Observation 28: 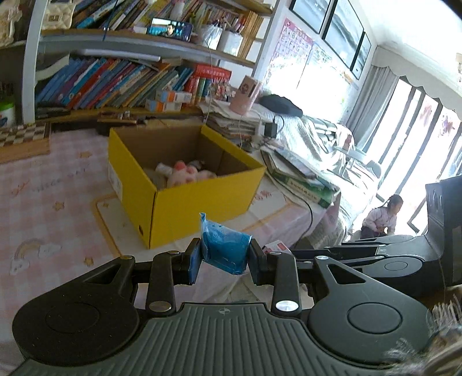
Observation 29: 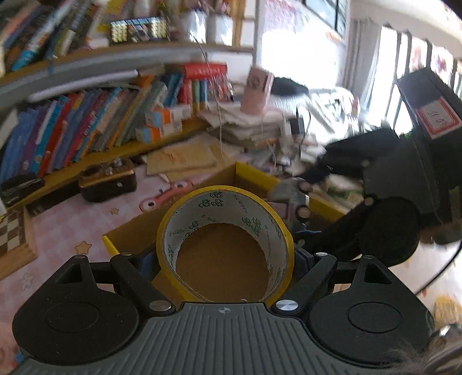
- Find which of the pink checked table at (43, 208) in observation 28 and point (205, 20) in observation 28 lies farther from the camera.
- I think point (205, 20) in observation 28.
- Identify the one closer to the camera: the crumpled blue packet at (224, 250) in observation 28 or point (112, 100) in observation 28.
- The crumpled blue packet at (224, 250) in observation 28 sits closer.
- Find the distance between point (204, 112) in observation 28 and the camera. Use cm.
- It's 77.9 cm away.
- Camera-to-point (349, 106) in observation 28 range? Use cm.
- I'd estimate 279.3 cm.
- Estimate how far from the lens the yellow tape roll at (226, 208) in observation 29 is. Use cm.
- The camera is 15.3 cm from the yellow tape roll at (226, 208) in observation 29.
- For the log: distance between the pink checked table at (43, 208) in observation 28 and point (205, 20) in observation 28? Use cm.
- roughly 78.1 cm
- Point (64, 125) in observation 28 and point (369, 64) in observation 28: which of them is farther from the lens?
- That would be point (369, 64) in observation 28.
